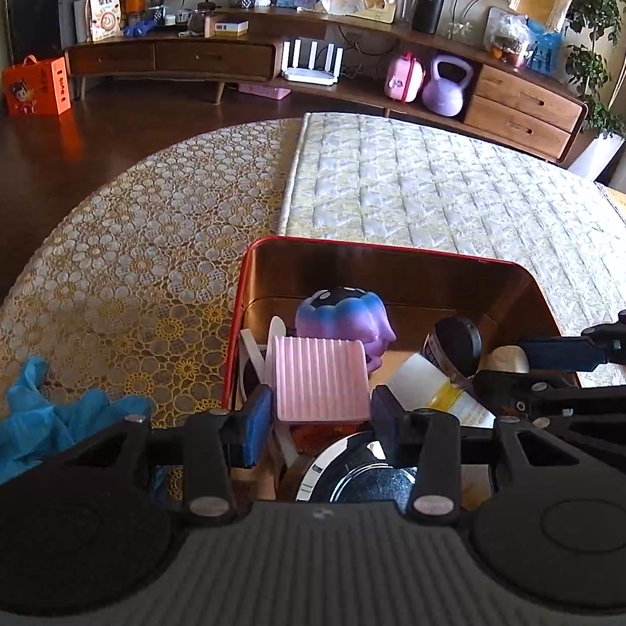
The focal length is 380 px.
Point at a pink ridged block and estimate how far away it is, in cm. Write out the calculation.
Position in the image: (321, 377)
Opposite edges: (270, 379), (368, 381)
Span in pixels = √((368 − 270)² + (381 − 379)²) = 98 px
True span ≈ 4.2 cm
Distance = focal length × true span / span in pixels = 380 × 4.2 / 98 = 16.3 cm
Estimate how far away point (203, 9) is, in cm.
131.6
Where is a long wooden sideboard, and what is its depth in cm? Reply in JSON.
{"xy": [204, 60], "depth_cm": 139.5}
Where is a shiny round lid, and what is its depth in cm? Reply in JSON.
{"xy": [362, 471], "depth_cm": 14.3}
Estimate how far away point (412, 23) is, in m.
1.36
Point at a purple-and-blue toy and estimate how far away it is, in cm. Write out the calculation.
Position in the image: (343, 314)
Opposite edges: (305, 298), (391, 342)
Span in pixels = √((391 − 305)² + (342 − 298)²) = 97 px
True span ≈ 5.1 cm
Distance = focal length × true span / span in pixels = 380 × 5.1 / 97 = 20.0 cm
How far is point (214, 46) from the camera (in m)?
1.34
